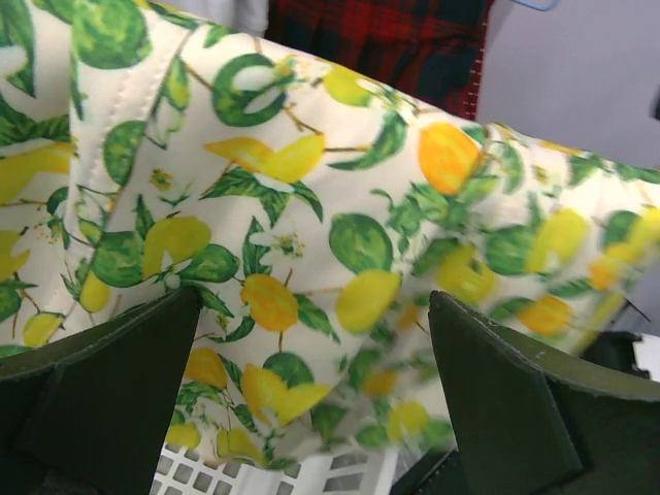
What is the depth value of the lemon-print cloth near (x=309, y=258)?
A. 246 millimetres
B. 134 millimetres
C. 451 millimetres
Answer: B
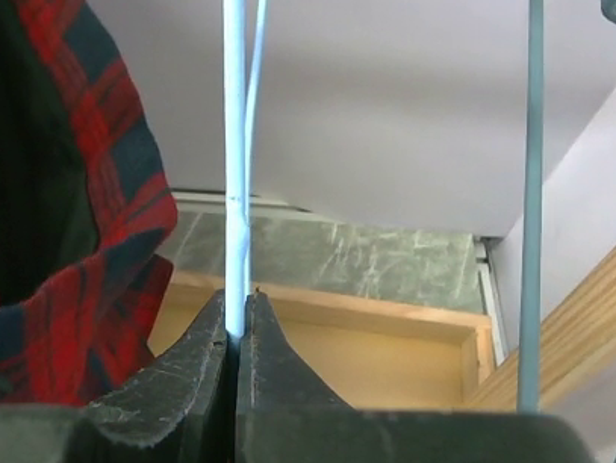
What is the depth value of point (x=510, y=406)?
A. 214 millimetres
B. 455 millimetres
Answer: B
